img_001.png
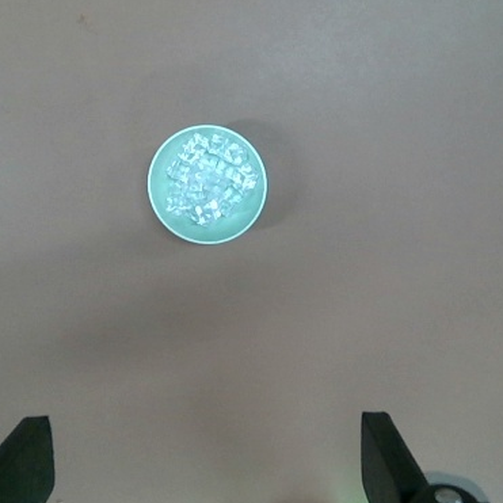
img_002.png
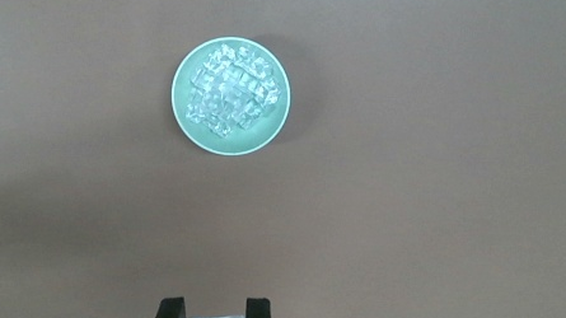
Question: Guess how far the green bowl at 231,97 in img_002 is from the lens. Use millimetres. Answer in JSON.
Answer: {"result_mm": 576}

